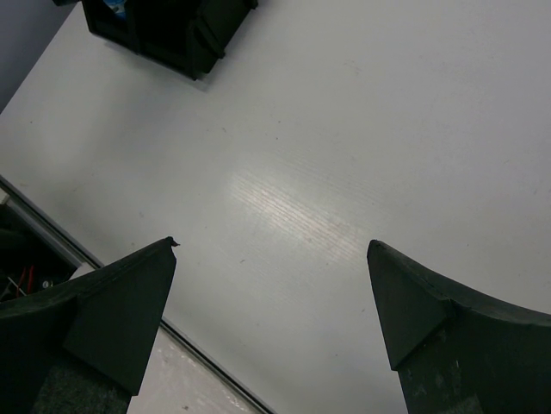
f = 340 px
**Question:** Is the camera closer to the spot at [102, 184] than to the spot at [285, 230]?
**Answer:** No

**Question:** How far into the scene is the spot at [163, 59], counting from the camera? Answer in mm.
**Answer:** Roughly 472 millimetres.

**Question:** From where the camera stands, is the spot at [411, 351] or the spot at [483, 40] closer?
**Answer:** Looks like the spot at [411, 351].

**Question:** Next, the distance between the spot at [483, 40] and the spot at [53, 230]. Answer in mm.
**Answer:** Approximately 618 millimetres.

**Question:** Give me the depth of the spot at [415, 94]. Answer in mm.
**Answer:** Estimated at 386 millimetres.

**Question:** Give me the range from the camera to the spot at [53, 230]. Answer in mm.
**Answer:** Roughly 492 millimetres from the viewpoint.

